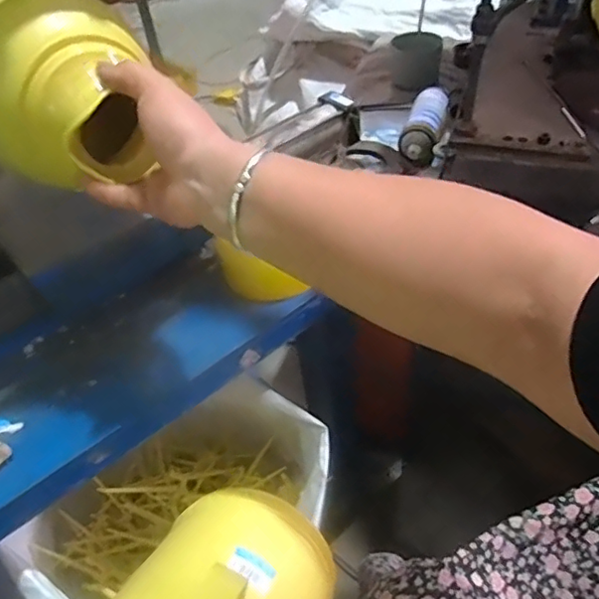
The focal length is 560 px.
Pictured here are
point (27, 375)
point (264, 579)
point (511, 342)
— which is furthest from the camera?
point (27, 375)

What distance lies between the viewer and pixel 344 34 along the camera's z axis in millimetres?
1438

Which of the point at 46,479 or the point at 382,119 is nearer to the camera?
the point at 46,479

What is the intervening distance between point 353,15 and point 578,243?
4.442 feet

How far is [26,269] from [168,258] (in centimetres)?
15.1

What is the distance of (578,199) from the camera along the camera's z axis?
2.041 ft

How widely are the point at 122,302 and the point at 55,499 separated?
21.9 cm

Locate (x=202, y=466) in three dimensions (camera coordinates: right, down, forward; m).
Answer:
(-0.141, 0.242, 0.796)

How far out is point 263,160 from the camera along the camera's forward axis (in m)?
0.348

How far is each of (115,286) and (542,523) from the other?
1.688 ft

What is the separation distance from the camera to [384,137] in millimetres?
1044

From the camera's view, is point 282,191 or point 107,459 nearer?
point 282,191

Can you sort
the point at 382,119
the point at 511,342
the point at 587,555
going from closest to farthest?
1. the point at 511,342
2. the point at 587,555
3. the point at 382,119

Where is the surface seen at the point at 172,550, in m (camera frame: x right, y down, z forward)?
(-0.100, 0.199, 0.429)

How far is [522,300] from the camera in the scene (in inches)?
10.81

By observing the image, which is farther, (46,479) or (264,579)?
(46,479)

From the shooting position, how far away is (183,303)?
0.632 m

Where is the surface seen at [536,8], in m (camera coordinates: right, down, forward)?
(0.441, -0.536, 1.074)

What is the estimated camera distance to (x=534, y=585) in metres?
0.506

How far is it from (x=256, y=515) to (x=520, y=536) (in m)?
0.258

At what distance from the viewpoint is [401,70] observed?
1.152 meters

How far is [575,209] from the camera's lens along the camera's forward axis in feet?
2.038

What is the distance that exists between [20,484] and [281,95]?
1314mm
